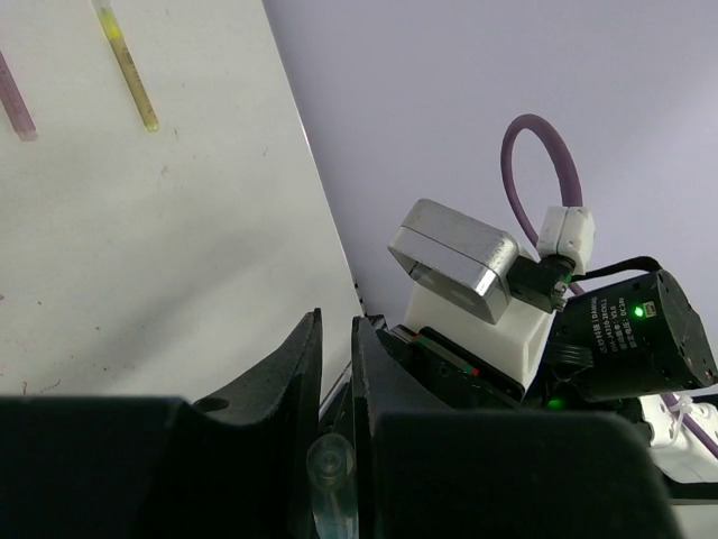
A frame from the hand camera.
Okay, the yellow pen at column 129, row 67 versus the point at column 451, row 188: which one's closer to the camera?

yellow pen at column 129, row 67

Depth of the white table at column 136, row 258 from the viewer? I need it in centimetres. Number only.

37.5

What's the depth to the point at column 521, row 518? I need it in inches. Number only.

1.2

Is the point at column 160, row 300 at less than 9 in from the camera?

no

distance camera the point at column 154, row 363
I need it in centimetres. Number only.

37.6

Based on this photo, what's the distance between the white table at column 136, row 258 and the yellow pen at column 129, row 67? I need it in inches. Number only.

6.9

